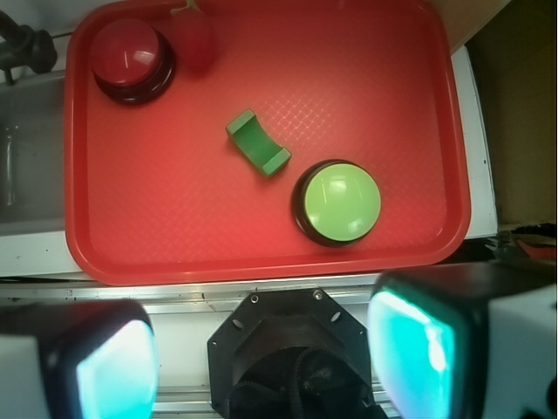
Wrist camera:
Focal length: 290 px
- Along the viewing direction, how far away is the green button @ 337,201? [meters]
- About 0.273 m
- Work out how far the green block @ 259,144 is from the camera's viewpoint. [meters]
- About 0.294 m
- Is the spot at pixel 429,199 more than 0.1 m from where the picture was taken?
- Yes
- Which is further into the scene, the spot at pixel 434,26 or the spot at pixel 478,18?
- The spot at pixel 434,26
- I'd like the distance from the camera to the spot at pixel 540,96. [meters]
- About 0.253 m
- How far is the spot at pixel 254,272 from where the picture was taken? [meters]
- About 0.295 m
